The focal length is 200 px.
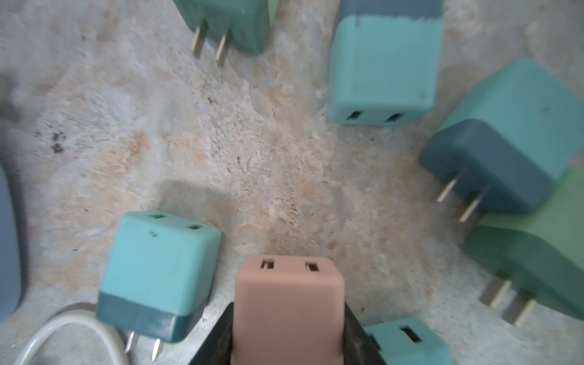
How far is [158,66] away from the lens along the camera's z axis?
0.363 feet

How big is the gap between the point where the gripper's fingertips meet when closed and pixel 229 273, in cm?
3.3

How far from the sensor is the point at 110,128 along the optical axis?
0.112 m

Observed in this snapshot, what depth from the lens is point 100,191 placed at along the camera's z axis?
11.3 cm

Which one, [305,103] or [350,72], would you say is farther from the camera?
[305,103]

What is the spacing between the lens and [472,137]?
0.081 metres

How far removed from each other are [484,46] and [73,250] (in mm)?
240

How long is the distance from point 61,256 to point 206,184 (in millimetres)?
90

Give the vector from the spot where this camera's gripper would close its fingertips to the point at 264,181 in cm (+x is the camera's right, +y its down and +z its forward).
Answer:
(-0.8, -5.8, 1.5)

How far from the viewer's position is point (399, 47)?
0.081 m

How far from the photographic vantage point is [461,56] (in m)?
0.105

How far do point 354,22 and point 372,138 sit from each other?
48 millimetres

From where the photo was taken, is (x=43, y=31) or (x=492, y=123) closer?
(x=492, y=123)

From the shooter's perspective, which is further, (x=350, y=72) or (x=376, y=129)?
(x=376, y=129)

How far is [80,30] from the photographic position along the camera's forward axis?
4.40 inches

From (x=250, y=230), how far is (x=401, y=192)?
0.082 metres

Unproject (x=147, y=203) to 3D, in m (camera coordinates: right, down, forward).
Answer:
(-0.073, 0.003, 0.112)

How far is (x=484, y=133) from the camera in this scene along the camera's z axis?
0.080 m

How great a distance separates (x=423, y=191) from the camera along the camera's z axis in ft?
0.350

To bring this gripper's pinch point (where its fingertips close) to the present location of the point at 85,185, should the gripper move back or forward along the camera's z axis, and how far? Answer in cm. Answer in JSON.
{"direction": "forward", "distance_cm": 1.8}

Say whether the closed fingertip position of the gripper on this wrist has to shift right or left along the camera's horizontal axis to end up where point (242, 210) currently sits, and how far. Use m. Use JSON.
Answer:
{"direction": "left", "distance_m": 0.020}

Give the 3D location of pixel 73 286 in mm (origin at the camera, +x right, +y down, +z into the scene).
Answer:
(-116, 46, 114)

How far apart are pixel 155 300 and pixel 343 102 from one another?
110 millimetres

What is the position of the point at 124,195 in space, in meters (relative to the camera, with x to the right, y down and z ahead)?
(-0.085, -0.001, 0.112)
